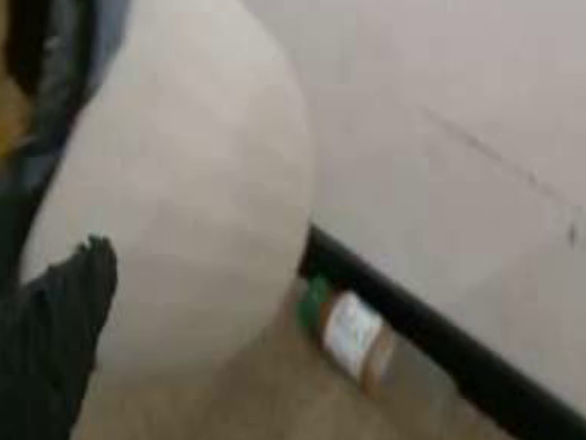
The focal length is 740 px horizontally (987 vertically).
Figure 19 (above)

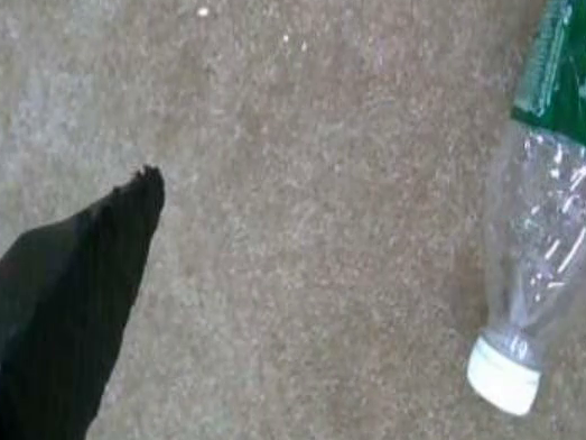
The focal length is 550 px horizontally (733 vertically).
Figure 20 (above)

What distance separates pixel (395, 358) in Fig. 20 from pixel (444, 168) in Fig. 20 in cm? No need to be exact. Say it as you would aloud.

eight centimetres

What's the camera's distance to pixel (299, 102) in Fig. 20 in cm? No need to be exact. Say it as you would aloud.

twenty-nine centimetres

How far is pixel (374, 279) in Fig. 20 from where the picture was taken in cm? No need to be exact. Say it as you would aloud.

thirty centimetres

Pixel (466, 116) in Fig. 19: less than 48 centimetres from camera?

no

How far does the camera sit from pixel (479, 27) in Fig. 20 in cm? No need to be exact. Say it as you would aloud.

twenty-eight centimetres

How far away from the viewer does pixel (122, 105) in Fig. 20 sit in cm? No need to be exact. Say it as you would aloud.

thirty centimetres

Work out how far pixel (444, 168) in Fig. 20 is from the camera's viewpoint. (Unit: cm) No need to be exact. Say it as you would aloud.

twenty-nine centimetres

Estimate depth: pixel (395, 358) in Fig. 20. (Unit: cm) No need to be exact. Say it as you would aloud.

thirty centimetres

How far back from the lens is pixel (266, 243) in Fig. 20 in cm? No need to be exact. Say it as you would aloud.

thirty centimetres

